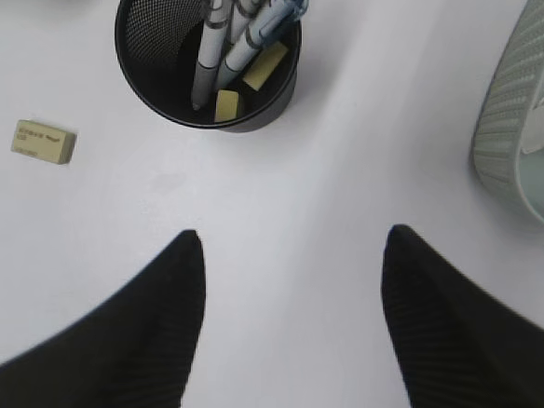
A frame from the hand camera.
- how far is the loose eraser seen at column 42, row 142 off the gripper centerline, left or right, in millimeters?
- 158 mm left or so.
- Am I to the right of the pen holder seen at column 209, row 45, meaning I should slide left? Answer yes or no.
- Yes.
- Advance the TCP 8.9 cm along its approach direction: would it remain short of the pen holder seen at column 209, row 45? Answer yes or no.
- Yes.
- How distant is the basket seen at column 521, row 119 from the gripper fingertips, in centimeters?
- 15 cm away.
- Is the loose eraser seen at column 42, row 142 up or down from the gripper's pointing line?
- You'd move down.
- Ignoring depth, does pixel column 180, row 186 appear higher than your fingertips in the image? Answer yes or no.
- Yes.
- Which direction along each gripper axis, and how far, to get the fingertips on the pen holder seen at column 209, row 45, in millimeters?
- The gripper should go 41 mm left, 33 mm up and 140 mm forward.
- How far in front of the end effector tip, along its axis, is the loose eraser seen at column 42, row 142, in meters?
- About 0.18 m.
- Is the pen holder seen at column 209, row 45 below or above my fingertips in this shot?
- In the shot, the pen holder seen at column 209, row 45 is above the fingertips.
